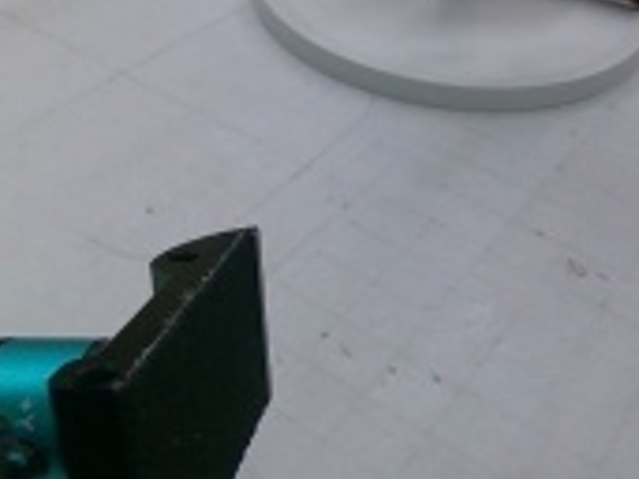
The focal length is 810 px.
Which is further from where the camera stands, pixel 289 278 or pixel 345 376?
pixel 289 278

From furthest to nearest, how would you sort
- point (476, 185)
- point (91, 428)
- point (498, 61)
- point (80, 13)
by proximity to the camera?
point (80, 13) → point (498, 61) → point (476, 185) → point (91, 428)

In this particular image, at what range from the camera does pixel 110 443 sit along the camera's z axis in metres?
0.07

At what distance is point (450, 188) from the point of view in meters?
0.32

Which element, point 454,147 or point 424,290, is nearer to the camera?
point 424,290

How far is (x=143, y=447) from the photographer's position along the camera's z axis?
73mm

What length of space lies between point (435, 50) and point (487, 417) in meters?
0.19

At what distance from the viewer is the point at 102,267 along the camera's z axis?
288 millimetres

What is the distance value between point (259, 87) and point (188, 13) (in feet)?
0.24

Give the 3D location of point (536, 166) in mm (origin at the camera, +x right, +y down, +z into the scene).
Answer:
(90, -30, 328)

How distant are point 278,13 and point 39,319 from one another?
0.614 ft

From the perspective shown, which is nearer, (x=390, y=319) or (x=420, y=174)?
(x=390, y=319)

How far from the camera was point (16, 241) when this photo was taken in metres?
0.30

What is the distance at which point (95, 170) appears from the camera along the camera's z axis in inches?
12.72

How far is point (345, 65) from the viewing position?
0.36 metres

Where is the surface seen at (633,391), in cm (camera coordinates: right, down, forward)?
(10.1, 4.9, 24.9)

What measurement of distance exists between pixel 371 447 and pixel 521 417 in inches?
1.85

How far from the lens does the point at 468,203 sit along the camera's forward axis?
311 mm

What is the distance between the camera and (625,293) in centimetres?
27.8

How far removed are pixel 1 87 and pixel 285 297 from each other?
16.5cm

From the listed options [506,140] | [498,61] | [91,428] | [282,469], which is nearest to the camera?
[91,428]

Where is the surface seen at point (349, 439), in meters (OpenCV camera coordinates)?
(0.010, 0.058, 0.239)
